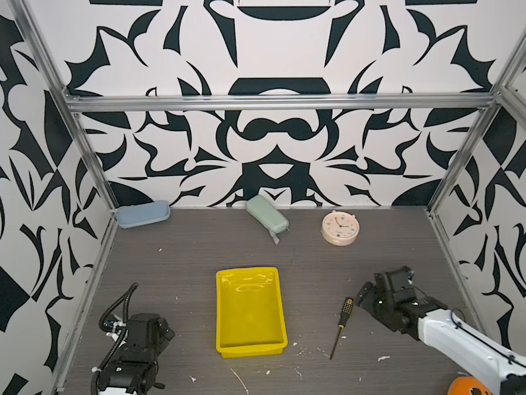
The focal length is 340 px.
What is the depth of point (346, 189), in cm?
122.3
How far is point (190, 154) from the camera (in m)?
1.11
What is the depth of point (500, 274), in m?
0.94
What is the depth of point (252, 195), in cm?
122.8
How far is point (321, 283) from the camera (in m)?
1.03
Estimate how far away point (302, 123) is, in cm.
102.3
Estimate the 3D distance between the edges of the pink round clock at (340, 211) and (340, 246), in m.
0.13
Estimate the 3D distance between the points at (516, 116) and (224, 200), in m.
0.90
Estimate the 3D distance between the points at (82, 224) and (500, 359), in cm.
110.8
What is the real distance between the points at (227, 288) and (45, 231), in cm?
51.6
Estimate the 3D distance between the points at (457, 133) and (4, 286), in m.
1.30
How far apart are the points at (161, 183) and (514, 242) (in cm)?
108.9
